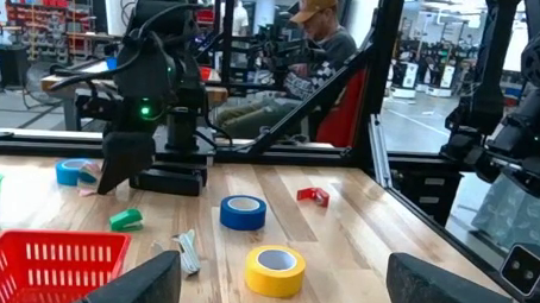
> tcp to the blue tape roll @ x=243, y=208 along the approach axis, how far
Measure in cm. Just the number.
39.5
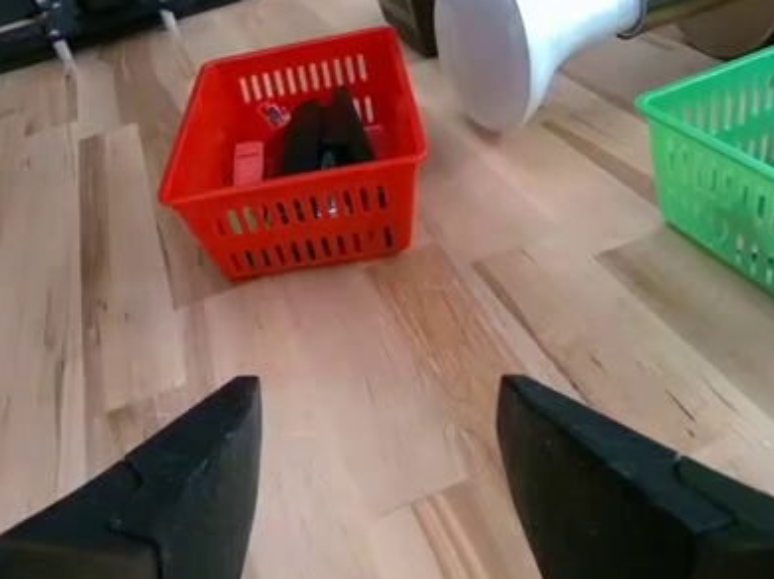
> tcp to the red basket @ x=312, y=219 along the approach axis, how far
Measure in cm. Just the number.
18.3
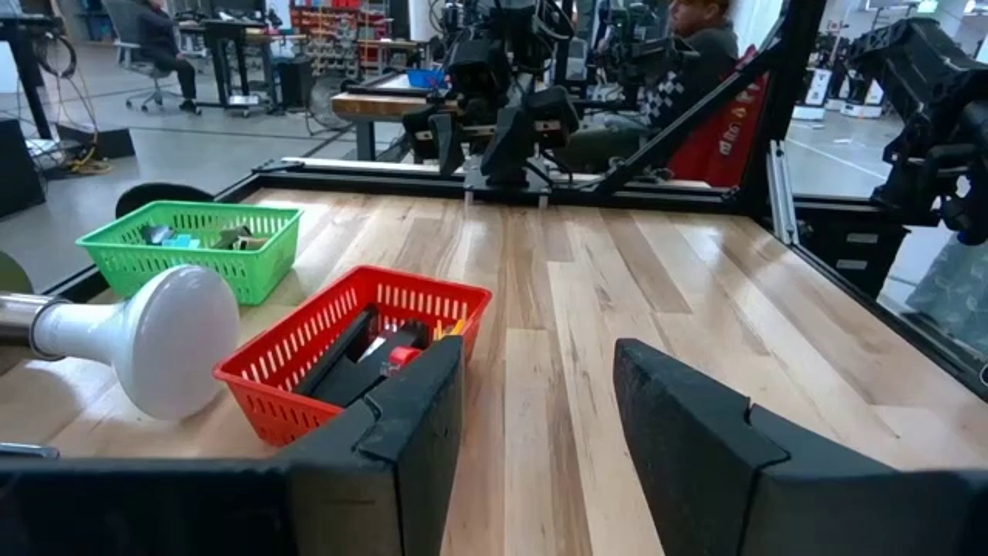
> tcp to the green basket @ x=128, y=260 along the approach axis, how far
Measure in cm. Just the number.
30.2
